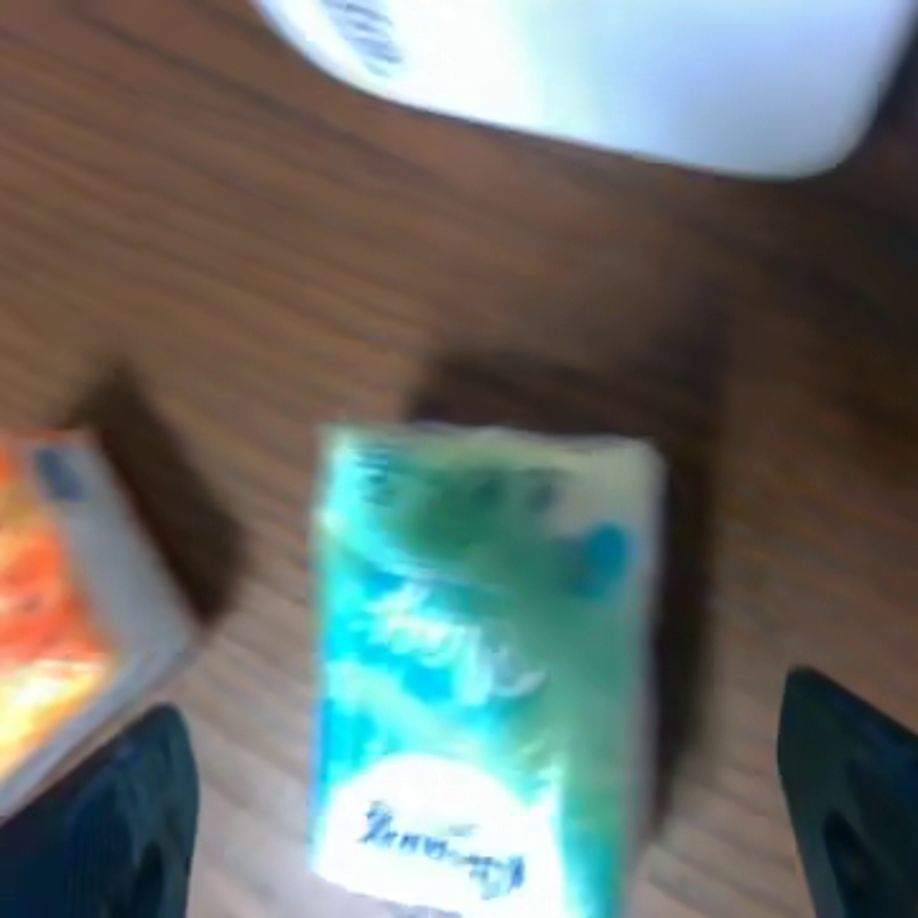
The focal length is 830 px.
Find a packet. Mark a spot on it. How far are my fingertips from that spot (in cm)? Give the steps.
Where the fingertips would meet: pixel (460, 759), depth ≈ 9.5 cm
Packet: pixel (483, 524), depth ≈ 11.7 cm
Ahead = object depth - fingertip depth = 11.7 - 9.5 = 2.2 cm
Right of the fingertips ≈ 0.3 cm
Down from the fingertips ≈ -2.5 cm
Distance = sqrt(ahead^2 + right^2 + down^2) = sqrt(2.2^2 + 0.3^2 + (-2.5)^2) = 3.3 cm
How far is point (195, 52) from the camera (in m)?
0.163
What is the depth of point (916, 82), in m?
0.124
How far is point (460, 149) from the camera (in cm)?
14.7
